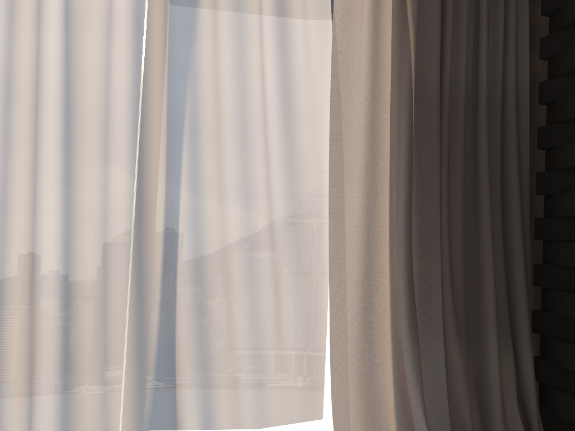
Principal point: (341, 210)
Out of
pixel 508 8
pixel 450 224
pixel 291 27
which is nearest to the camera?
pixel 291 27

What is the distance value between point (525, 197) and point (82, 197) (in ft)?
5.77

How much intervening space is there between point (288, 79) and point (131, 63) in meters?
0.52

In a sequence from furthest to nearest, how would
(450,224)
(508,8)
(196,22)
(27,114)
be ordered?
(508,8)
(450,224)
(196,22)
(27,114)

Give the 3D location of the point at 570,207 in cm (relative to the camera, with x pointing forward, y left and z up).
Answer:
(196, -91, 1)

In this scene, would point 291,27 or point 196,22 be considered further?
point 291,27

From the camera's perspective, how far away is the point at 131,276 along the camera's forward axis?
157 cm

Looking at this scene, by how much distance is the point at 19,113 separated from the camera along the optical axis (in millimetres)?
1360

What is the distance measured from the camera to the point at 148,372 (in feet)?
5.00

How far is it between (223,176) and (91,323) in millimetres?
605

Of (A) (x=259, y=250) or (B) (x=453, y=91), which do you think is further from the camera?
(B) (x=453, y=91)

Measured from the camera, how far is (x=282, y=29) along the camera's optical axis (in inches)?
70.6

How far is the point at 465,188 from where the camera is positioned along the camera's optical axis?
7.11ft

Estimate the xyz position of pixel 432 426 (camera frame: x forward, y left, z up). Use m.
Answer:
(1.87, -0.34, -0.82)

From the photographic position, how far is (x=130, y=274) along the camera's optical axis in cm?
157

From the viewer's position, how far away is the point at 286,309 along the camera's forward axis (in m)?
1.81

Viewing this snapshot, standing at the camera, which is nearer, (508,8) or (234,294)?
(234,294)

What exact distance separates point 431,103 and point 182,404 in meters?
1.45

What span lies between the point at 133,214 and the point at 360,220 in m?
0.80

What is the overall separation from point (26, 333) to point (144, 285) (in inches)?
12.8

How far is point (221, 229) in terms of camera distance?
1.66 meters

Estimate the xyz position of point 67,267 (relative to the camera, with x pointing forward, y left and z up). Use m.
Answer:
(1.45, 0.80, -0.17)

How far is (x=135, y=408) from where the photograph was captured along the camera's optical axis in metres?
1.56
